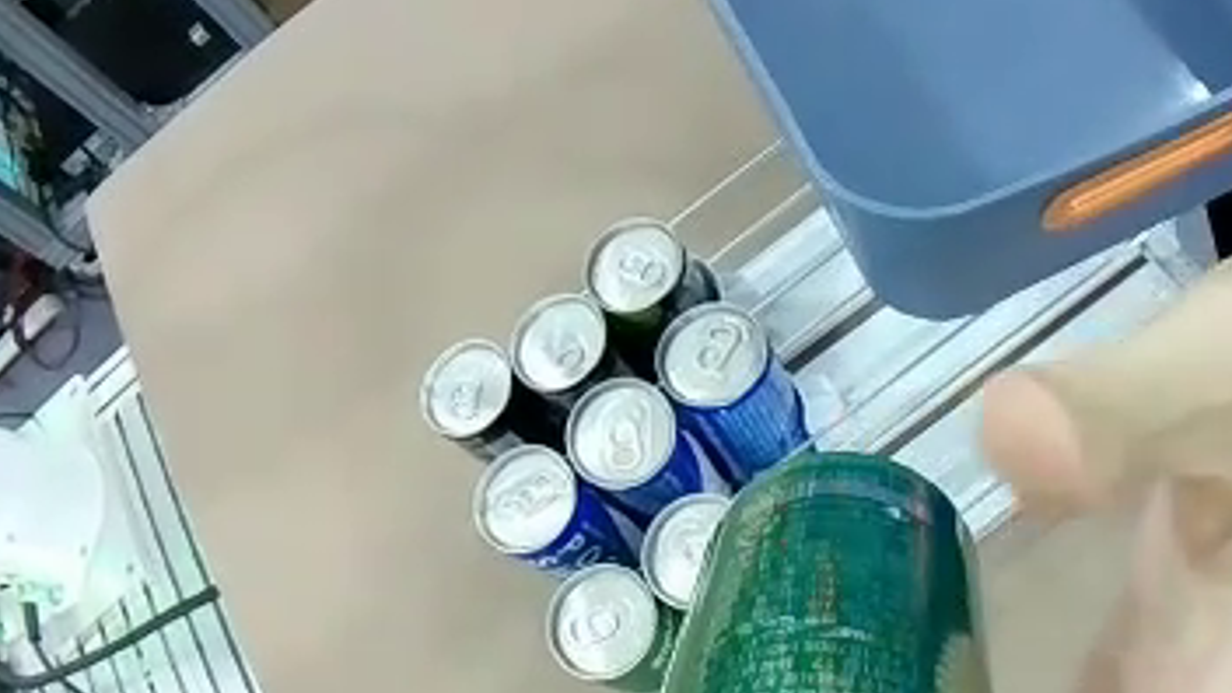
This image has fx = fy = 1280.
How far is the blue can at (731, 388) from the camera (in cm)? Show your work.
True span: about 4.8 cm
Opposite edges: (688, 417), (775, 359)
Apparent span = sqrt((775 - 688)^2 + (417 - 359)^2) = 105 px
Depth = focal length * true span / apparent span = 1280 * 4.8 / 105 = 58.5 cm
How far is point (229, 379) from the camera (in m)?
0.926
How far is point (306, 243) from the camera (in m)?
0.932
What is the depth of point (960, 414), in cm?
68.8
